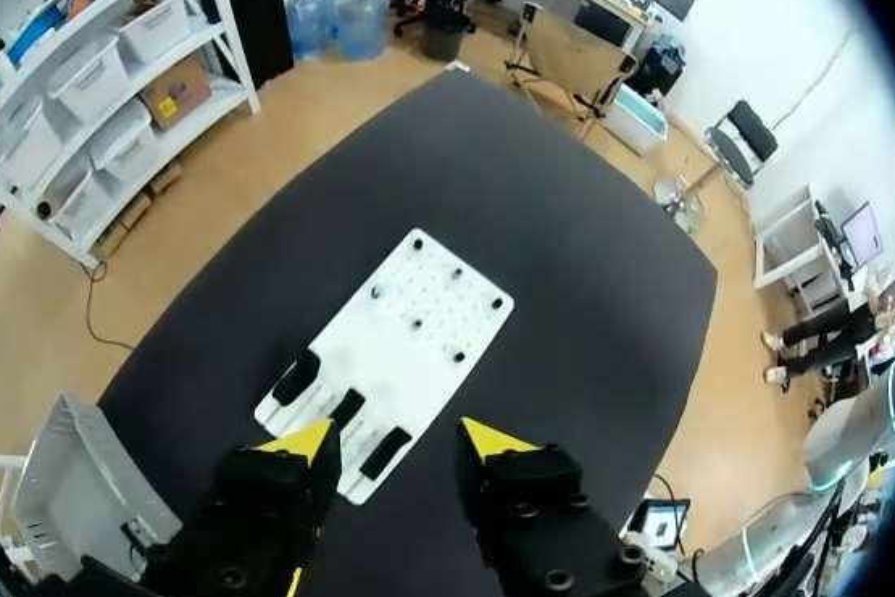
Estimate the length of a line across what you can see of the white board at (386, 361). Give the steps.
Real size: about 16.0 cm
Edges: (334, 316), (441, 409)
Size in the image = sqrt((441 - 334)^2 + (409 - 316)^2) = 142 px
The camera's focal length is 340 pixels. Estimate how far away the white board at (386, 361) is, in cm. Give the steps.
Depth = focal length * real size / size in the image = 340 * 16.0 / 142 = 38.3 cm
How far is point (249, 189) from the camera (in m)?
1.292
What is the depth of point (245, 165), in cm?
132.9
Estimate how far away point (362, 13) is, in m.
1.290
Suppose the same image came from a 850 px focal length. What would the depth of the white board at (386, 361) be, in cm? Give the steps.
Depth = focal length * real size / size in the image = 850 * 16.0 / 142 = 95.8 cm
